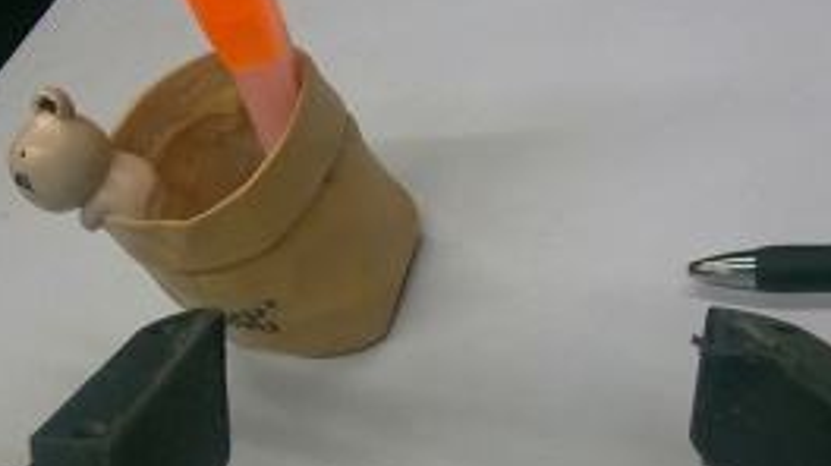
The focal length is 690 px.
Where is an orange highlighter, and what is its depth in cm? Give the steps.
Pixel: (240, 11)
Edge pixels: (211, 43), (281, 15)
Size in pixels = √((281 − 211)² + (43 − 15)²) = 75 px
Actual size ≈ 1.8 cm
Distance = focal length × actual size / size in pixels = 690 × 1.8 / 75 = 16.6 cm
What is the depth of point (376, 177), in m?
0.201
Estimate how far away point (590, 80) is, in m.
0.235
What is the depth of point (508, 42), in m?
0.266
